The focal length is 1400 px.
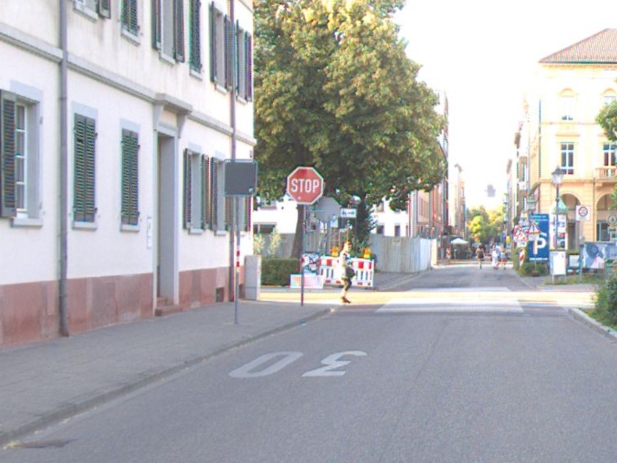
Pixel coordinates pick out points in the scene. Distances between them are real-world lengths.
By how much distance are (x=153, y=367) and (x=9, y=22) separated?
5.01 metres

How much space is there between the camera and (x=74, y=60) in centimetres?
2288

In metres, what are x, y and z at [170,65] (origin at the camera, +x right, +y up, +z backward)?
(-2.76, 3.23, -29.35)

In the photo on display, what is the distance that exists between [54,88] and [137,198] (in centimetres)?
516

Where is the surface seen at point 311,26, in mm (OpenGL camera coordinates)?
(148, 7448, -53959)

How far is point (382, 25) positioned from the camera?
173 feet

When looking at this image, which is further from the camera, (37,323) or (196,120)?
(196,120)

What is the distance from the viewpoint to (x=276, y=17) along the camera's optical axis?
54.2 metres

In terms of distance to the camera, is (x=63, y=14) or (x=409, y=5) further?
(x=409, y=5)

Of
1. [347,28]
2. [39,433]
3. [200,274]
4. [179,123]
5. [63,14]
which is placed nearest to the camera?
[39,433]

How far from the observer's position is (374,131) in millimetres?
53794

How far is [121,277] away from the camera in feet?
83.8

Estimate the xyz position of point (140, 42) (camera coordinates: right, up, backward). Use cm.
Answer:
(-309, 338, -2700)

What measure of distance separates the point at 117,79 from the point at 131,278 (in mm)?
3457

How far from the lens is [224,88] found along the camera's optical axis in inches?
1396

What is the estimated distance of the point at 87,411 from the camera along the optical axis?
14.4 metres

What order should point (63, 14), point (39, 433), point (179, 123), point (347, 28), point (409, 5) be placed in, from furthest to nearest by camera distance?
point (409, 5) → point (347, 28) → point (179, 123) → point (63, 14) → point (39, 433)

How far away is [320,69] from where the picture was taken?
5865 cm

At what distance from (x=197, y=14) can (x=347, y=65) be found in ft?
64.9

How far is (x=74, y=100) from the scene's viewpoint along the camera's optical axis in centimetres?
2293

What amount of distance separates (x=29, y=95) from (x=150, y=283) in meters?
7.44

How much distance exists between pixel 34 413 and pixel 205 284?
19.3 m

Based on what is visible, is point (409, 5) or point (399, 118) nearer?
point (399, 118)
